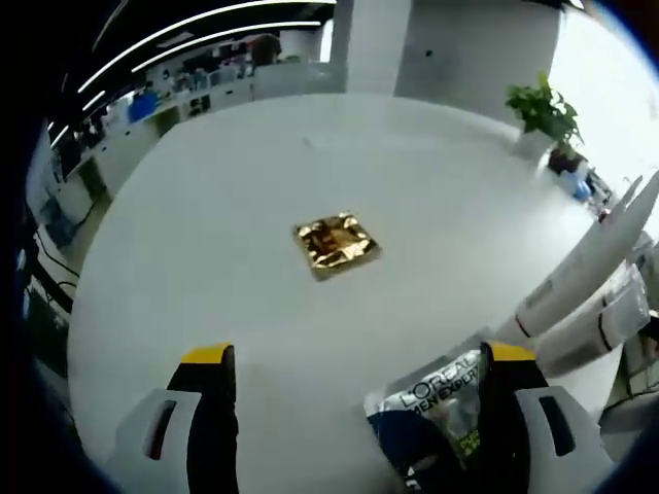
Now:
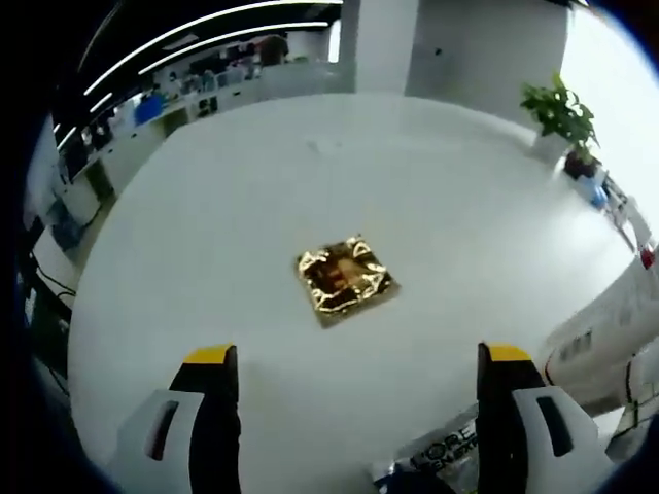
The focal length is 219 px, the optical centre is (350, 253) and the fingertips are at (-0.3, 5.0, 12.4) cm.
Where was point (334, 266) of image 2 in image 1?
[327, 234]
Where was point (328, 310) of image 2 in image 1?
[323, 266]
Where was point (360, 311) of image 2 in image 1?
[350, 268]
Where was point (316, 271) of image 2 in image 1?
[312, 237]
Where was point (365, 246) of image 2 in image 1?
[353, 219]
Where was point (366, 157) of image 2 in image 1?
[355, 151]
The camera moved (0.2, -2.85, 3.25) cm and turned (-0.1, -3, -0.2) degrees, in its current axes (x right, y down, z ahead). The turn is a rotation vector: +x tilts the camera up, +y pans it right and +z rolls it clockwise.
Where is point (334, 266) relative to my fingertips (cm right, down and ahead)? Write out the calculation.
Same point in image 1: (327, 234)
Lens distortion: small
Without the rotation = (327, 234) rotated by (0.1, 3, 0.2) degrees = (339, 234)
Disparity in y = 234 − 266 = -32 px
Pixels from centre = 234 − 253 = -19 px
Depth = (focal length × move down − pixels from centre × move ahead) ÷ disparity = (219 × (-2.85) − (-19) × 3.25) ÷ (-32) = (-624.15 − (-61.75)) ÷ (-32) = -562.4 ÷ (-32) = 17.6 cm
Right of the camera = (x − centre x) × depth ÷ focal length = (334 − 350) × 17.6 ÷ 219 = -1.3 cm
Down from the camera = (y − centre y) × depth ÷ focal length = (266 − 253) × 17.6 ÷ 219 = 1.0 cm
From the fingertips = (right, down, depth) − fingertips = (-1.3, 1.0, 17.6) − (-0.3, 5.0, 12.4) = (-1.0, -4.0, 5.2) cm
Between the fingers? no
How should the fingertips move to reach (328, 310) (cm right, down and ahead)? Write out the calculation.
Same point in image 1: (323, 266)
Lens distortion: small
Without the rotation = (323, 266) rotated by (0.1, 3, 0.2) degrees = (335, 265)
Disparity in y = 265 − 310 = -45 px
Pixels from centre = 265 − 253 = 12 px
Depth = (focal length × move down − pixels from centre × move ahead) ÷ disparity = (219 × (-2.85) − 12 × 3.25) ÷ (-45) = (-624.15 − 39) ÷ (-45) = -663.15 ÷ (-45) = 14.7 cm
Right of the camera = (x − centre x) × depth ÷ focal length = (328 − 350) × 14.7 ÷ 219 = -1.5 cm
Down from the camera = (y − centre y) × depth ÷ focal length = (310 − 253) × 14.7 ÷ 219 = 3.8 cm
From the fingertips = (right, down, depth) − fingertips = (-1.5, 3.8, 14.7) − (-0.3, 5.0, 12.4) = (-1.2, -1.2, 2.3) cm
Between the fingers? no
